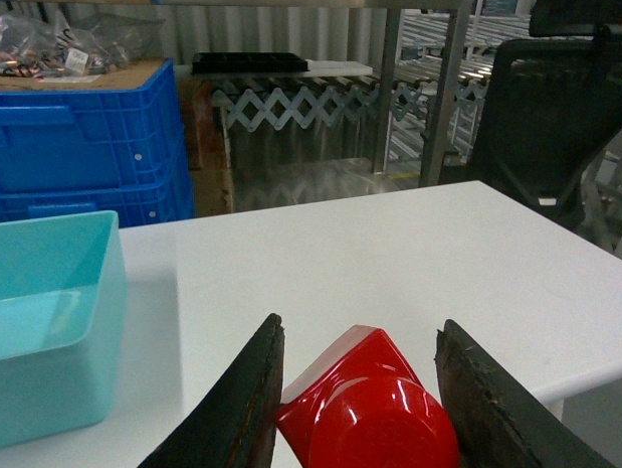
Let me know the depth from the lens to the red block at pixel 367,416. Approximately 7.1 centimeters.
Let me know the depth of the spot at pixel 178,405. Approximately 38.0 centimeters.
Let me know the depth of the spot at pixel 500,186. Approximately 119.0 centimeters.
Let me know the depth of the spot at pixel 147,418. Approximately 36.8 centimeters.
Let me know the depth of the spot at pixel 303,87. Approximately 161.6 centimeters.
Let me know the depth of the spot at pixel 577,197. Approximately 124.5 centimeters.
